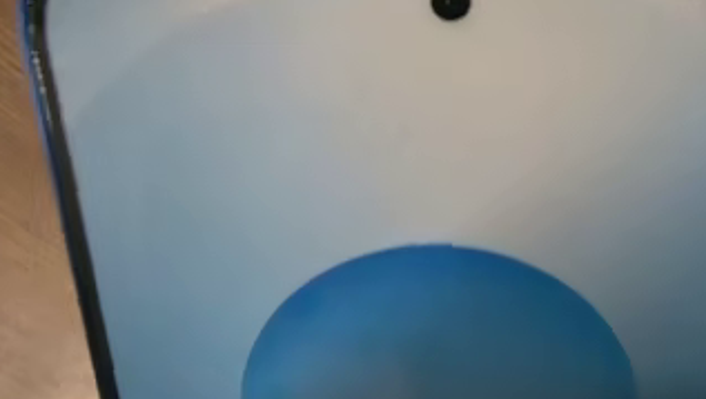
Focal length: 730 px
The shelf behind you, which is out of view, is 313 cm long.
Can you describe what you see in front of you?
I see a close-up of what looks like a phone screen with a pale blue background, a large blue rounded shape and a small black dot near the top, lying on a brown surface.

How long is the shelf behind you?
313 cm

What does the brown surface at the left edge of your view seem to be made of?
It seems to be made of wood.

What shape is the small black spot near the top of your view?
Round

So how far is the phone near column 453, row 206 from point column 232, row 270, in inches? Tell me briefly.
Around 0.9 in.

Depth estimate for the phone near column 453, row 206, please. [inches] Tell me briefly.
I'd say 2.7 in.

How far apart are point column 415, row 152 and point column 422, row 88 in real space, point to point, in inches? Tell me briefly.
That's roughly 0.2 in.

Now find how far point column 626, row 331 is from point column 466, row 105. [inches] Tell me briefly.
~1.1 in

